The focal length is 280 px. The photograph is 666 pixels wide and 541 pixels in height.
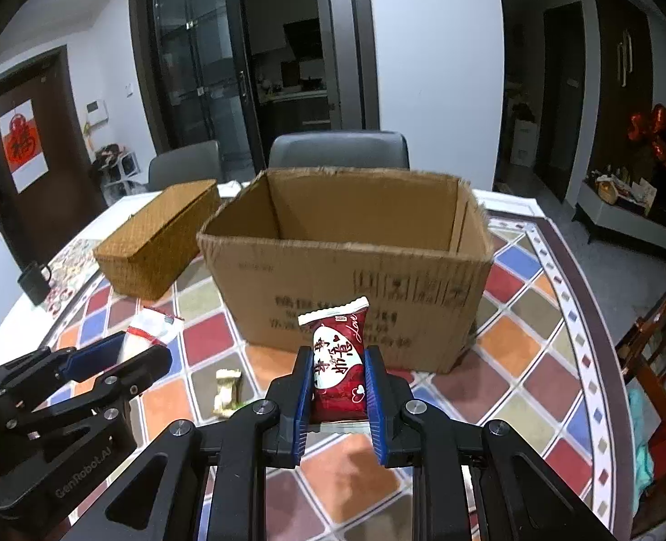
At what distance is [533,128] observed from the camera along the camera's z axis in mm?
2302

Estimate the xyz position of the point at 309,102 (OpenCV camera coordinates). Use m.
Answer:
(-0.295, -2.017, 2.924)

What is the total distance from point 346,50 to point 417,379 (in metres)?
1.496

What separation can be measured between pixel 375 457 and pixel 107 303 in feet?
1.674

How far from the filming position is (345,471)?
194 mm

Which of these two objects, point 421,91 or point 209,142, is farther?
point 421,91

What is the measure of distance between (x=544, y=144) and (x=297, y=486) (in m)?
3.564

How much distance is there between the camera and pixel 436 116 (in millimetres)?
1094

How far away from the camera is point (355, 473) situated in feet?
0.627

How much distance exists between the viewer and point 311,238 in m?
0.362

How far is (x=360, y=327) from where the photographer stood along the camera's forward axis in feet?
0.412

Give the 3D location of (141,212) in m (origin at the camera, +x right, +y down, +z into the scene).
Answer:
(-0.382, -0.118, 0.454)

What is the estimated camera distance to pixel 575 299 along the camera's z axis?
0.955ft

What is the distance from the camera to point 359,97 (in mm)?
1222

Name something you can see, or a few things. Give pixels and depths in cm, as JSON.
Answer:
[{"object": "open cardboard box", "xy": [348, 257], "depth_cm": 18.2}]

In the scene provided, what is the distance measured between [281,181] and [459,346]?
261 mm

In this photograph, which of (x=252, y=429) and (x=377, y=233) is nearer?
(x=252, y=429)

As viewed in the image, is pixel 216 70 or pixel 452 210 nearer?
pixel 452 210
